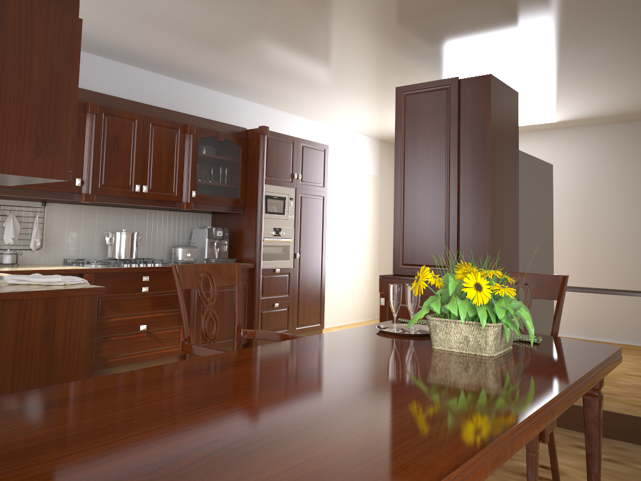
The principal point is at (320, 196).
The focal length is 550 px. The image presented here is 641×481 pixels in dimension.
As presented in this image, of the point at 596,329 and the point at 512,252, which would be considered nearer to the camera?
the point at 512,252

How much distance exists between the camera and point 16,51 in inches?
84.6

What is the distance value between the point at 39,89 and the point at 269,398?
5.88 ft

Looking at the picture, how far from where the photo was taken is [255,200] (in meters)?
4.91

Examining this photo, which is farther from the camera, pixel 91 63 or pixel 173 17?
pixel 91 63

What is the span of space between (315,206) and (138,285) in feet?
6.96

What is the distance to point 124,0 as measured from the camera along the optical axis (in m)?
3.34

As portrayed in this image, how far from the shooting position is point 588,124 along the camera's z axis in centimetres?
637

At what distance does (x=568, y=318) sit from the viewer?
644 cm

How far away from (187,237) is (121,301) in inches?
49.2

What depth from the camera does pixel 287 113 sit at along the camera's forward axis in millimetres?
6163

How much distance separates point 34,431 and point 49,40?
189 cm

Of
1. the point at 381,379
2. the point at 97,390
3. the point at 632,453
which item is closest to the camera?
the point at 97,390

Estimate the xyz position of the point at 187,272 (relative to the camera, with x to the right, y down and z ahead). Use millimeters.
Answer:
(-479, 275, 1991)

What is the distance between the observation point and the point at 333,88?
515 centimetres

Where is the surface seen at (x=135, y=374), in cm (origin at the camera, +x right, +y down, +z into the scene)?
(-38, 36, 113)

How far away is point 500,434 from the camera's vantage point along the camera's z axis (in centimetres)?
83

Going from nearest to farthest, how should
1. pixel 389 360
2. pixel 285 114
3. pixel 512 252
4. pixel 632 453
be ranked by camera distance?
pixel 389 360
pixel 632 453
pixel 512 252
pixel 285 114

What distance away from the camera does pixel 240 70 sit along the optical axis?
184 inches

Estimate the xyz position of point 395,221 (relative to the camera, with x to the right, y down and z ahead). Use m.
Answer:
(0.56, 0.19, 4.08)

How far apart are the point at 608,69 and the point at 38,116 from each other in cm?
411

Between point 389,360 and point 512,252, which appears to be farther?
point 512,252

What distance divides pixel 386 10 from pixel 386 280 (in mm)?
1810
